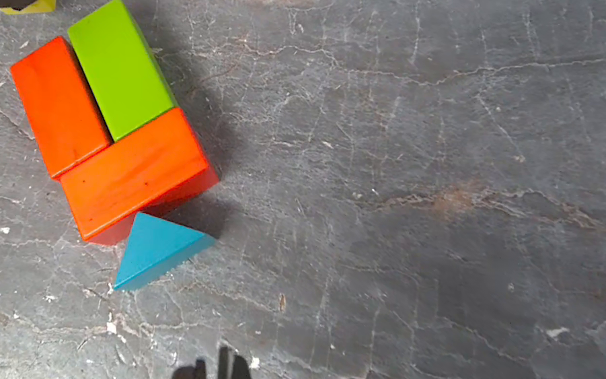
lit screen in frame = no
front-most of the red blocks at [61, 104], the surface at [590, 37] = red blocks at [61, 104]
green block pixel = [122, 70]
